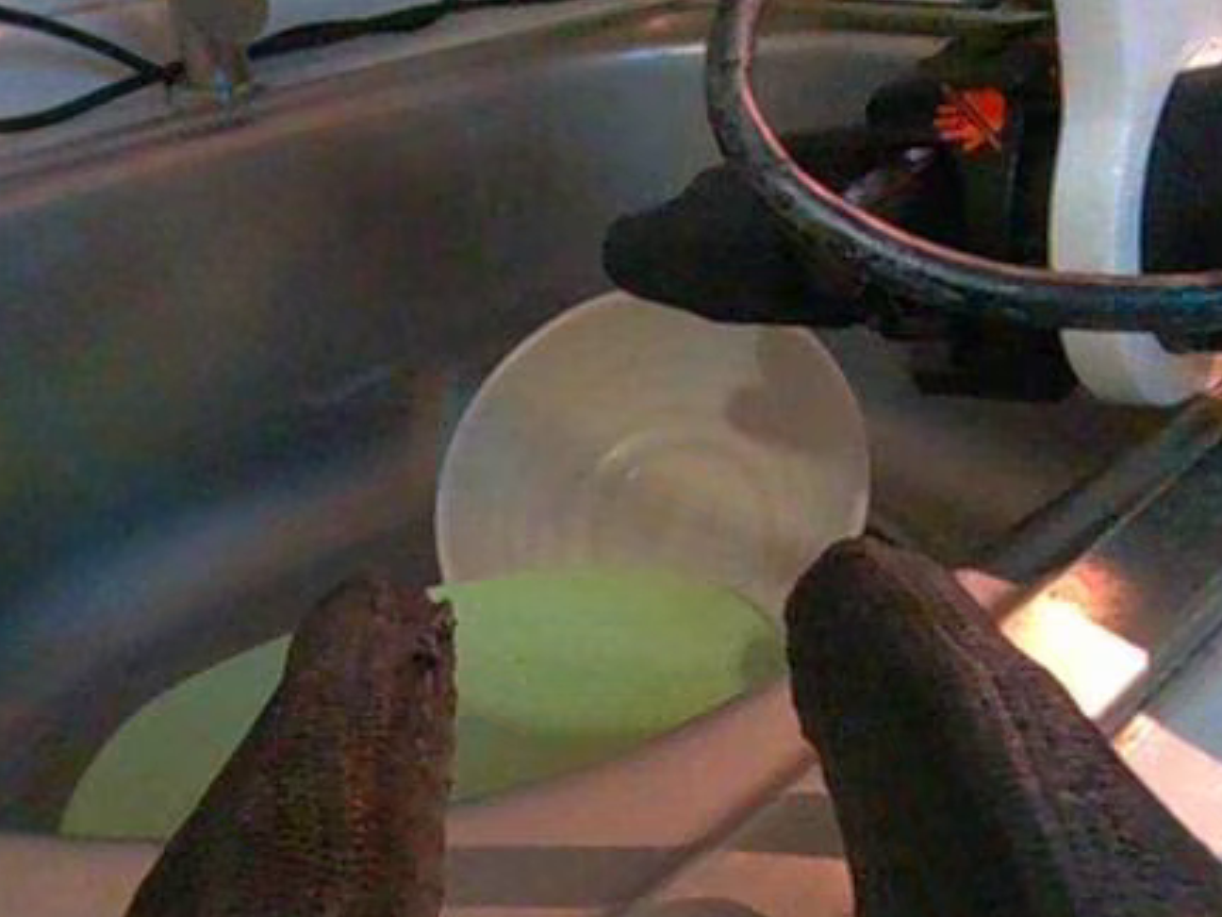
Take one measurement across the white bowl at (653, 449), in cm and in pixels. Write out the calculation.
Real size ≈ 15.5 cm
Edges: (456, 428), (866, 472)
Size in the image = √((866 − 456)² + (472 − 428)²) = 412 px
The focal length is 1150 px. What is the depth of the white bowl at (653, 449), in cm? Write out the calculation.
Depth = focal length × real size / size in the image = 1150 × 15.5 / 412 = 43.3 cm
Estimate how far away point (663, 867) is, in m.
0.121
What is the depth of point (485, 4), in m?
0.573
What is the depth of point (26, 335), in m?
0.404
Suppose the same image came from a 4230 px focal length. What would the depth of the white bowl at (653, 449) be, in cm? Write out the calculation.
Depth = focal length × real size / size in the image = 4230 × 15.5 / 412 = 159.1 cm
